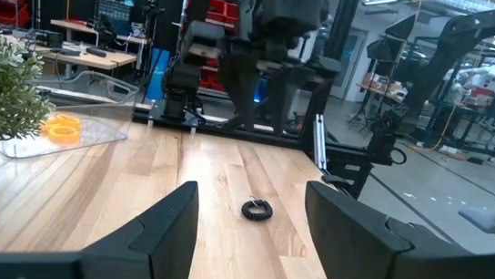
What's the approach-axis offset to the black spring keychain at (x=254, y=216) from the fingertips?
roughly 28.6 centimeters
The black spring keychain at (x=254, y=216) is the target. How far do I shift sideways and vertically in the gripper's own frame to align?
3.0 centimeters right and 19.9 centimeters down
